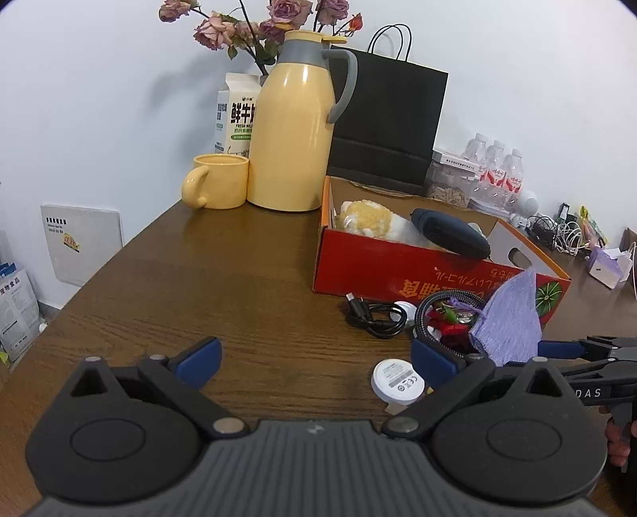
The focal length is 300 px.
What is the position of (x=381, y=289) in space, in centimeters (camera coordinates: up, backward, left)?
(-2.4, -29.2, -6.4)

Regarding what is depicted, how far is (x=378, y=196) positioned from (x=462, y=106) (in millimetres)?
422

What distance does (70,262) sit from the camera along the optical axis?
2.722 feet

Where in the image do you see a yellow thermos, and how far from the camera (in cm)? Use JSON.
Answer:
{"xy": [297, 127], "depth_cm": 42.7}

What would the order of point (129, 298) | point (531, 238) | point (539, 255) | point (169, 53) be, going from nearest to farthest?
point (129, 298), point (539, 255), point (169, 53), point (531, 238)

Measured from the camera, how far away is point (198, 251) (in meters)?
0.339

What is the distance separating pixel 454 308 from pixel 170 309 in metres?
0.255

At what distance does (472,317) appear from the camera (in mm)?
239

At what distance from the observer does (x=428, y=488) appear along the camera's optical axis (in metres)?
0.039

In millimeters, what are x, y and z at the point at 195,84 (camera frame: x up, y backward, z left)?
(455, -599, 306)

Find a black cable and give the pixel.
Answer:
(374, 316)

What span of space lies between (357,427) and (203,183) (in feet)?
1.485

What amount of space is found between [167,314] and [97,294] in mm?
86

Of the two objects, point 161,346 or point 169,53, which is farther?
point 169,53

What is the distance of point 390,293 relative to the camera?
11.58 inches

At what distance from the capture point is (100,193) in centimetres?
72.7

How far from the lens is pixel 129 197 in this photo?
0.737 m

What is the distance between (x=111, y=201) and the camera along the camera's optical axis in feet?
2.428

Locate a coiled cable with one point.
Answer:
[438, 306]

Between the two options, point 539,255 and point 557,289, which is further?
point 539,255

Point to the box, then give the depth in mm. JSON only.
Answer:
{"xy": [382, 263], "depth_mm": 275}

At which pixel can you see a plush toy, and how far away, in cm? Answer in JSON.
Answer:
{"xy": [368, 219], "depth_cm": 33.9}
